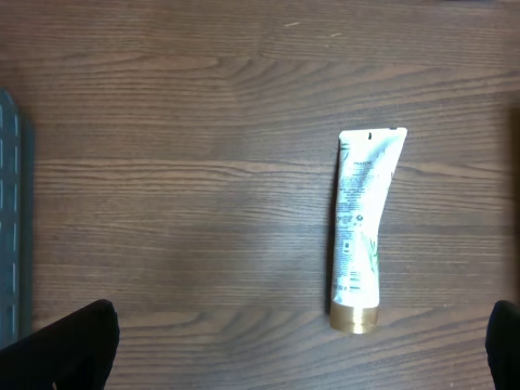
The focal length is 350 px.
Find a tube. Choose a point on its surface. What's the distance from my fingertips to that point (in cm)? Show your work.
Where the fingertips would meet: at (292, 320), depth ≈ 9.5 cm
Tube: at (371, 146), depth ≈ 37.3 cm
Ahead = object depth - fingertip depth = 37.3 - 9.5 = 27.8 cm
Right of the fingertips ≈ 8.0 cm
Down from the fingertips ≈ -8.6 cm
Distance = sqrt(ahead^2 + right^2 + down^2) = sqrt(27.8^2 + 8.0^2 + (-8.6)^2) = 30.2 cm
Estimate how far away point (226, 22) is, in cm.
41.6
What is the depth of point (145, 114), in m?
0.394
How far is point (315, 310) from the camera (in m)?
0.380
